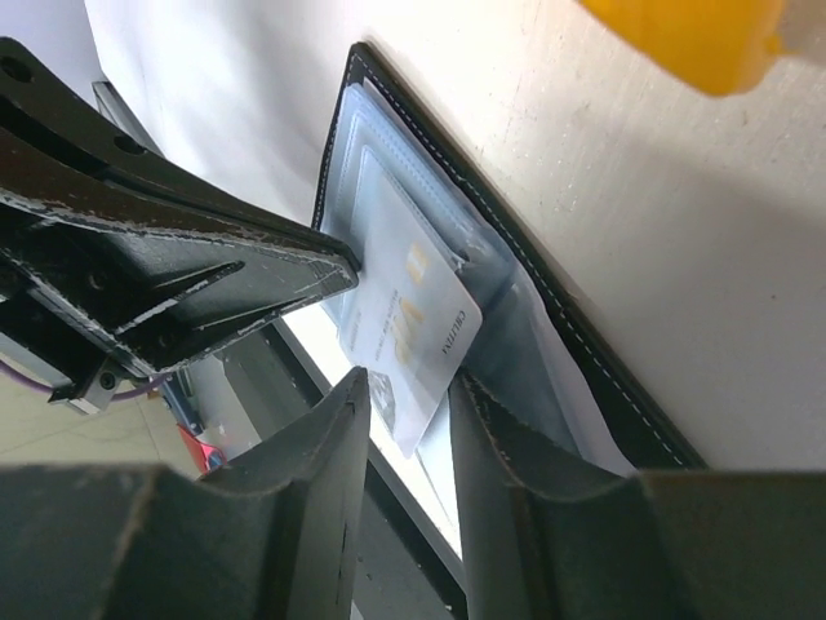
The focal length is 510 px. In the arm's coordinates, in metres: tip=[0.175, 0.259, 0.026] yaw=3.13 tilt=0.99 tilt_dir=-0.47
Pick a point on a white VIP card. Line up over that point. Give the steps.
White VIP card: at (411, 322)
Going straight down, the gripper lands at: (431, 366)
Gap right in the image: about -0.010 m
Gap up in the image: about 0.010 m
Image right, in the arm's axes = (cos(yaw), sin(yaw)) = (cos(3.13), sin(3.13)) = (-1.000, 0.012)
Image up, in the arm's axes = (-sin(yaw), cos(yaw)) = (-0.012, -1.000)
Move = gap right * image right + gap up * image up = -0.010 * (-1.000, 0.012) + 0.010 * (-0.012, -1.000) = (0.010, -0.010) m
New position = tip + move = (0.175, 0.259) + (0.010, -0.010) = (0.185, 0.249) m
Length of the move = sqrt(0.010^2 + (-0.010)^2) = 0.014 m
Already lined up (within 0.02 m)? 0.014 < 0.02, so yes
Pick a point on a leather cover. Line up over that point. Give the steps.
Leather cover: at (647, 438)
Going straight down, the gripper lands at: (431, 366)
Gap right in the image: about 0.064 m
Gap up in the image: about 0.014 m, ignoring height (the point only appears below the landing spot because of the viewpoint)
Image right, in the arm's axes = (cos(yaw), sin(yaw)) = (cos(3.13), sin(3.13)) = (-1.000, 0.012)
Image up, in the arm's axes = (-sin(yaw), cos(yaw)) = (-0.012, -1.000)
Move = gap right * image right + gap up * image up = 0.064 * (-1.000, 0.012) + 0.014 * (-0.012, -1.000) = (-0.064, -0.013) m
New position = tip + move = (0.175, 0.259) + (-0.064, -0.013) = (0.111, 0.246) m
Length of the move = sqrt((-0.064)^2 + (-0.013)^2) = 0.065 m
Already lined up (within 0.02 m)? 0.065 >= 0.02, so no
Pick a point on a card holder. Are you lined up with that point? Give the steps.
Card holder: at (586, 373)
Going straight down, the gripper lands at: (431, 366)
Gap right in the image: about 0.048 m
Gap up in the image: about 0.022 m
Image right, in the arm's axes = (cos(yaw), sin(yaw)) = (cos(3.13), sin(3.13)) = (-1.000, 0.012)
Image up, in the arm's axes = (-sin(yaw), cos(yaw)) = (-0.012, -1.000)
Move = gap right * image right + gap up * image up = 0.048 * (-1.000, 0.012) + 0.022 * (-0.012, -1.000) = (-0.048, -0.021) m
New position = tip + move = (0.175, 0.259) + (-0.048, -0.021) = (0.127, 0.238) m
Length of the move = sqrt((-0.048)^2 + (-0.021)^2) = 0.052 m
Lined up (within 0.02 m)? 0.052 >= 0.02, so no
